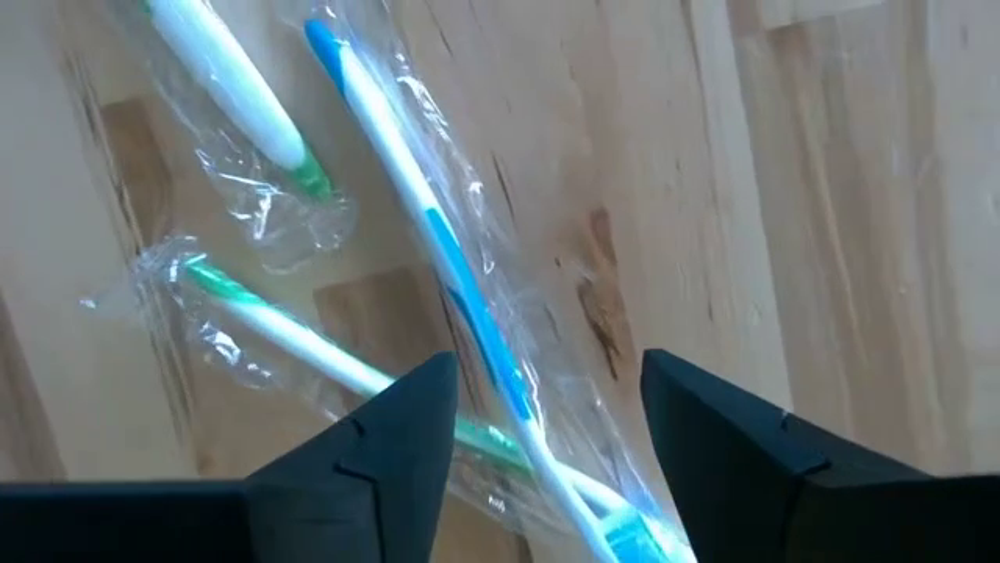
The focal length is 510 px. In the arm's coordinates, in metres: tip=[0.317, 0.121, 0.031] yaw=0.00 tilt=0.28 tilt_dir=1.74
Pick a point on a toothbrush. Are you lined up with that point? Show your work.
Toothbrush: at (192, 30)
Spot straight below the gripper: (552, 332)
Error right in the picture ≈ -0.094 m
Error up in the picture ≈ 0.081 m
Picture right, in the arm's axes = (cos(yaw), sin(yaw)) = (cos(0.00), sin(0.00)) = (1.000, 0.000)
Picture up, in the arm's axes = (-sin(yaw), cos(yaw)) = (0.000, 1.000)
Move = error right * picture right + error up * picture up = -0.094 * (1.000, 0.000) + 0.081 * (0.000, 1.000) = (-0.094, 0.081) m
Target = tip + move = (0.317, 0.121) + (-0.094, 0.081) = (0.223, 0.202) m
Distance to move = sqrt((-0.094)^2 + 0.081^2) = 0.124 m
Lined up (within 0.02 m)? 0.124 >= 0.02, so no
